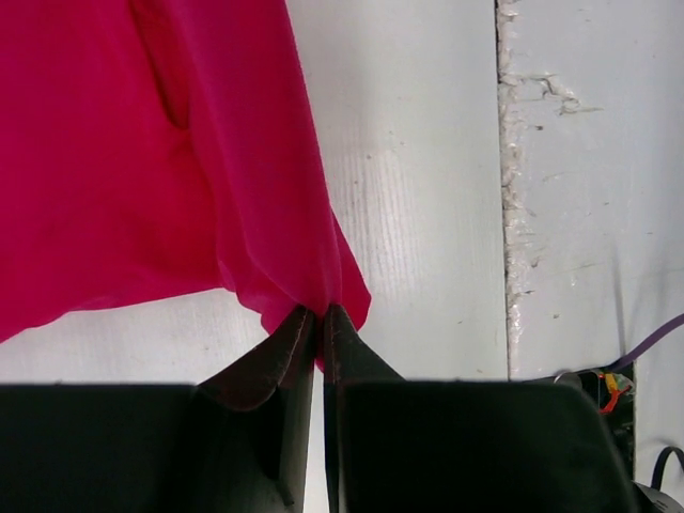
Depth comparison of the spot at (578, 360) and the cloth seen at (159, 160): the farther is the spot at (578, 360).
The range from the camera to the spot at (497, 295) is 35 cm.
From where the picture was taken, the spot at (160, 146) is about 27 cm away.
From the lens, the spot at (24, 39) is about 25 cm away.
